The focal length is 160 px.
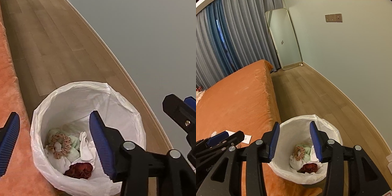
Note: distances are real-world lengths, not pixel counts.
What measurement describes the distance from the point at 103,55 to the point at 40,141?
110.2 centimetres

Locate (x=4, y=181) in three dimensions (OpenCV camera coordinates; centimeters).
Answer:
(-15.4, 16.3, 23.6)

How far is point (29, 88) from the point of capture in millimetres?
889

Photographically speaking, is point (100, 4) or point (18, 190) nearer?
point (18, 190)

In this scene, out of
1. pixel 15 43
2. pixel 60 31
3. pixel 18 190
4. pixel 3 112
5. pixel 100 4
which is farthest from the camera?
pixel 60 31

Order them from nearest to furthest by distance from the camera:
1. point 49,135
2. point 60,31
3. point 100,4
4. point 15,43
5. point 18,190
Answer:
point 18,190, point 49,135, point 15,43, point 100,4, point 60,31

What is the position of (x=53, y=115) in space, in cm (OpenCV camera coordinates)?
(-11.3, 4.7, 41.2)

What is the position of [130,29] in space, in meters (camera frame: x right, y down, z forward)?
(0.233, -0.436, 1.017)

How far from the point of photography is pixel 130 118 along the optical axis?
1.347 feet

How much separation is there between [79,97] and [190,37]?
68.8cm

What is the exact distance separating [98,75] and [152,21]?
528 millimetres

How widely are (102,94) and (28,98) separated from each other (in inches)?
23.41

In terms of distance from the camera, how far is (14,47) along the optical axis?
0.99 metres

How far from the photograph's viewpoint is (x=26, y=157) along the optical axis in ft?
0.93

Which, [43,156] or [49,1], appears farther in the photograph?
[49,1]

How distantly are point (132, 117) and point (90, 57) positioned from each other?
35.48 inches

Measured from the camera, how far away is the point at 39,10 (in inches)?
52.19

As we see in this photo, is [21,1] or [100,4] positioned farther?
[21,1]

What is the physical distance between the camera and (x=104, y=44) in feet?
4.10

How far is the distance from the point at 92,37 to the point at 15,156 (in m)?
1.23

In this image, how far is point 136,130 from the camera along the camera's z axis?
1.291 ft

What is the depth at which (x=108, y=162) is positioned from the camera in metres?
0.09

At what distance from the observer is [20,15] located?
1199 millimetres
